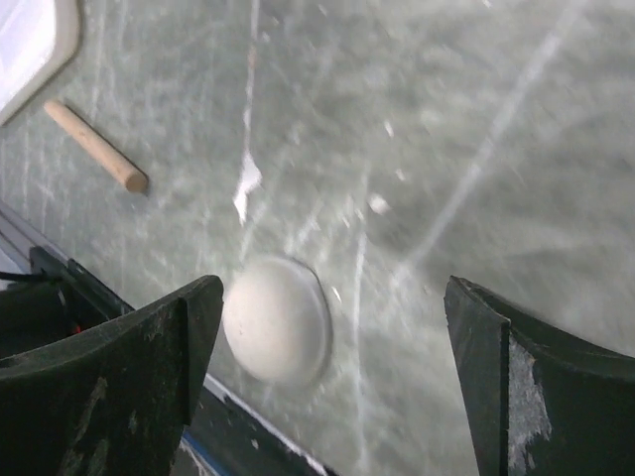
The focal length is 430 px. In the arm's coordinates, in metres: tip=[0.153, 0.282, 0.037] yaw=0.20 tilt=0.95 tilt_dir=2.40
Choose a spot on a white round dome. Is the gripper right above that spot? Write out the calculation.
White round dome: at (277, 319)
Going straight down, the gripper lands at: (384, 274)
Error right in the picture ≈ -0.052 m
Error up in the picture ≈ -0.027 m
Picture right, in the arm's axes = (cos(yaw), sin(yaw)) = (cos(0.20), sin(0.20)) = (0.980, 0.199)
Picture up, in the arm's axes = (-sin(yaw), cos(yaw)) = (-0.199, 0.980)
Move = error right · picture right + error up · picture up = -0.052 · (0.980, 0.199) + (-0.027) · (-0.199, 0.980) = (-0.046, -0.037) m
New position = tip + move = (0.153, 0.282) + (-0.046, -0.037) = (0.107, 0.245) m
Length of the move = √((-0.046)² + (-0.037)²) = 0.059 m
Lined up (within 0.02 m)? 0.059 ≥ 0.02, so no
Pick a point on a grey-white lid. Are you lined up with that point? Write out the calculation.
Grey-white lid: at (16, 39)
Going straight down, the gripper lands at: (384, 274)
Error right in the picture ≈ -0.410 m
Error up in the picture ≈ 0.162 m
Picture right, in the arm's axes = (cos(yaw), sin(yaw)) = (cos(0.20), sin(0.20)) = (0.980, 0.199)
Picture up, in the arm's axes = (-sin(yaw), cos(yaw)) = (-0.199, 0.980)
Move = error right · picture right + error up · picture up = -0.410 · (0.980, 0.199) + 0.162 · (-0.199, 0.980) = (-0.434, 0.077) m
New position = tip + move = (0.153, 0.282) + (-0.434, 0.077) = (-0.281, 0.359) m
Length of the move = √((-0.434)² + 0.077²) = 0.441 m
Lined up (within 0.02 m)? 0.441 ≥ 0.02, so no
